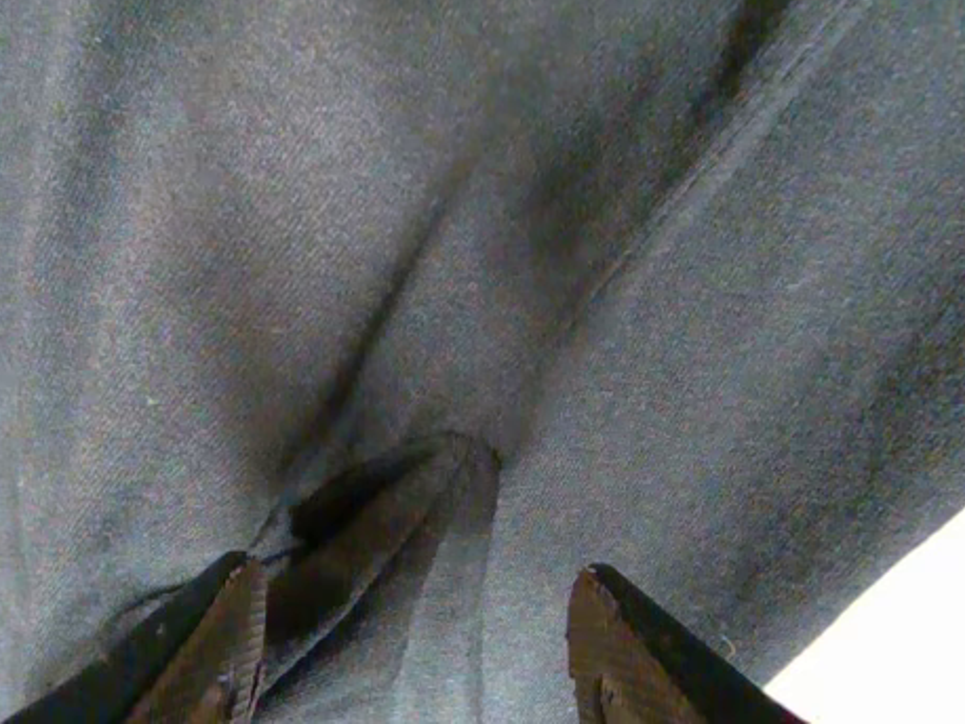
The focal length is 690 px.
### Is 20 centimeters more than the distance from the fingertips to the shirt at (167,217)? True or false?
true

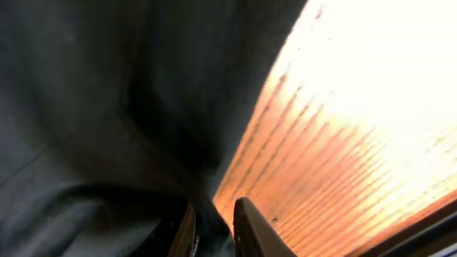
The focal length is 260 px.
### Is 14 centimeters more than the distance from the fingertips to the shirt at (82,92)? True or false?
true

